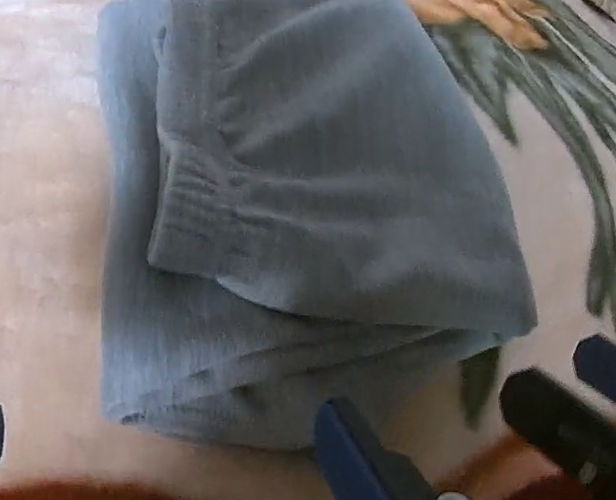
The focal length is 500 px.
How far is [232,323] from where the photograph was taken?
148 millimetres

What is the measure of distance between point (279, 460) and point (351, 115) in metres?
0.134

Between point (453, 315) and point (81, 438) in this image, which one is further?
point (453, 315)

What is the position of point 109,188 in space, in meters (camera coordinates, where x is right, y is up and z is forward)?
(-0.077, 0.025, 0.182)

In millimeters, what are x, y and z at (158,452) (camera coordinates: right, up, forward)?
(-46, -67, 146)

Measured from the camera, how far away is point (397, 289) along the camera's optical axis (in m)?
0.165

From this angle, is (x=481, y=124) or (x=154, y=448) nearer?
(x=154, y=448)

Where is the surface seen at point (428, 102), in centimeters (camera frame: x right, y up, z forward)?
(5.7, 6.5, 21.2)

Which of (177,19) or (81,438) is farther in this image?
(177,19)

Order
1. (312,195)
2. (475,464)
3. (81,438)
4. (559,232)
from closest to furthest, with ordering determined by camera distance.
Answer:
(81,438), (312,195), (475,464), (559,232)

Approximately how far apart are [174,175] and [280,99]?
0.071m

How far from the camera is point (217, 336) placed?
14.4 centimetres

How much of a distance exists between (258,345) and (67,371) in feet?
0.212

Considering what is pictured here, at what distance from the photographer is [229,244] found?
141 millimetres

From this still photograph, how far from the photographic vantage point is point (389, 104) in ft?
0.673

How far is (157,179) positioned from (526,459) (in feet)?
0.676

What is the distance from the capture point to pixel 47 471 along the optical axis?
12.9 centimetres

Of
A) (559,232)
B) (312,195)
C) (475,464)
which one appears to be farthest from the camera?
(559,232)

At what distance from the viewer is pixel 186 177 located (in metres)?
0.139

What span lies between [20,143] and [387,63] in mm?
165

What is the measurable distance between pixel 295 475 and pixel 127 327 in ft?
0.265

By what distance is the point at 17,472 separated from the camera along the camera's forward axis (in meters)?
0.124

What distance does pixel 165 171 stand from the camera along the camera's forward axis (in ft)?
0.503
